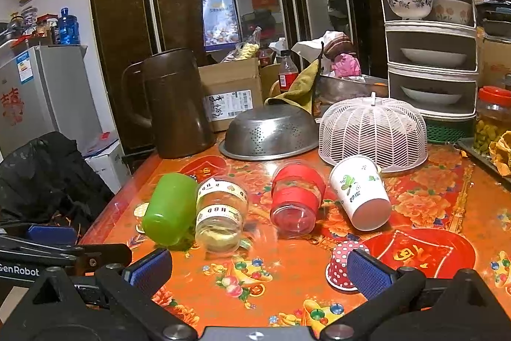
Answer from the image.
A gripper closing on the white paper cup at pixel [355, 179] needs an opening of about 5.5 cm.
